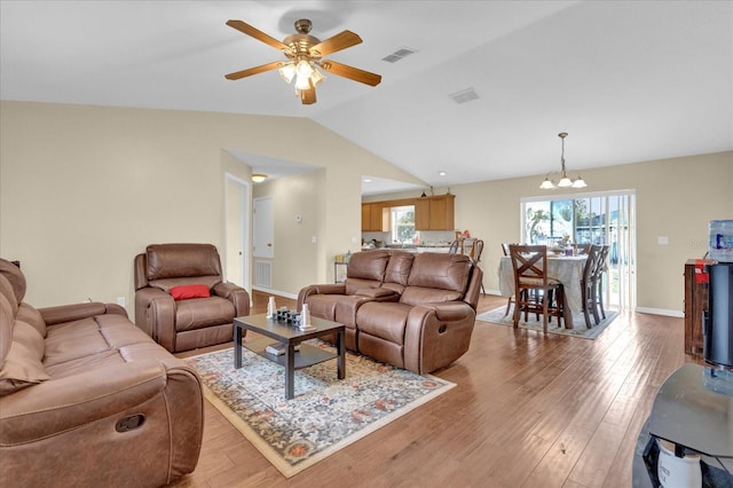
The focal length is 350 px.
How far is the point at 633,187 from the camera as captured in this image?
553 cm

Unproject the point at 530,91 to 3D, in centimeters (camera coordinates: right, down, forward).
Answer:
(191, -178, 410)

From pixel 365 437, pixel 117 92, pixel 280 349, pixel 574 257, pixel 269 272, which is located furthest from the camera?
pixel 269 272

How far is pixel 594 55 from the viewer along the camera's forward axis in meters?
3.37

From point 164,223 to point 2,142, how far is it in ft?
5.34

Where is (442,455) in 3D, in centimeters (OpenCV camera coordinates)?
(41, 112, 188)

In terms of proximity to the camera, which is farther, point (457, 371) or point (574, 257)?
point (574, 257)

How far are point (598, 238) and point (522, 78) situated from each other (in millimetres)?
3478

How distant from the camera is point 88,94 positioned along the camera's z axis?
3.69 m

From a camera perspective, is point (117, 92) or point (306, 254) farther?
point (306, 254)

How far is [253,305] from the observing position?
594 centimetres

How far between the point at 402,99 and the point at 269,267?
4387mm

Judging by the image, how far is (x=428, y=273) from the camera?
3623 mm

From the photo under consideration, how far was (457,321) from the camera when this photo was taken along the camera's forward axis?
3.06 metres

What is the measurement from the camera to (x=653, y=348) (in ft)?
12.1

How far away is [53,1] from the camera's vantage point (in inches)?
88.6

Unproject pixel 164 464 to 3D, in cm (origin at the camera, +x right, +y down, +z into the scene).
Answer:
(-87, 95, 153)

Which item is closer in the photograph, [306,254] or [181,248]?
[181,248]

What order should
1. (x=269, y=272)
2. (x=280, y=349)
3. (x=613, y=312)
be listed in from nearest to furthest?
1. (x=280, y=349)
2. (x=613, y=312)
3. (x=269, y=272)

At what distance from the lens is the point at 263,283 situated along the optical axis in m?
7.55

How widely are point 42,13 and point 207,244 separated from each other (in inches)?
106

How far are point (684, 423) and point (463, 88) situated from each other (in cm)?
397

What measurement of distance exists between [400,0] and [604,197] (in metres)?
5.00
